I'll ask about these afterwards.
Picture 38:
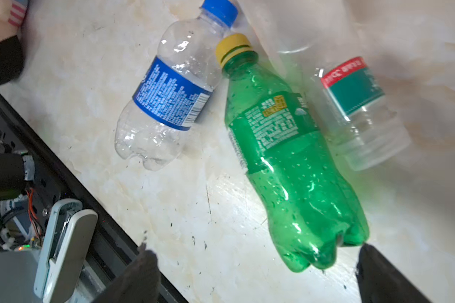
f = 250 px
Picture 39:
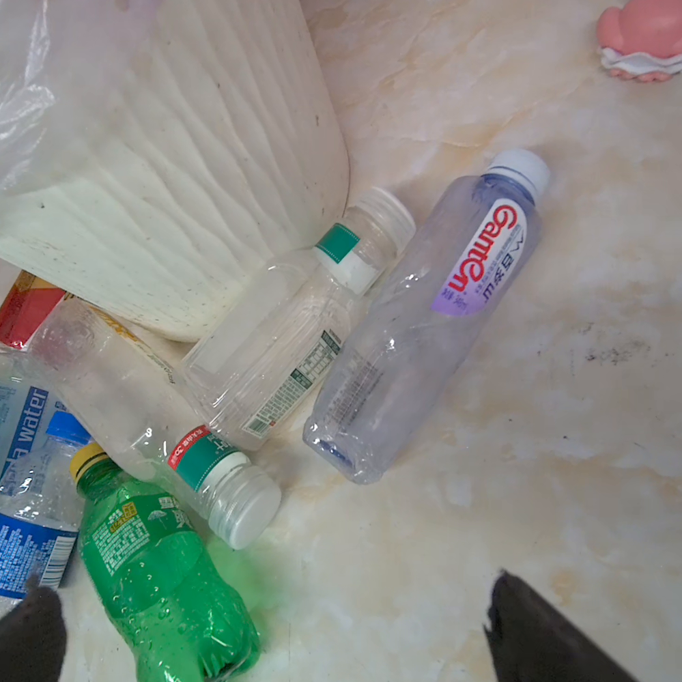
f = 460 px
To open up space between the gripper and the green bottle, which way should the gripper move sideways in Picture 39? Right.
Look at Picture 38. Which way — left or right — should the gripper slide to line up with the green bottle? Right.
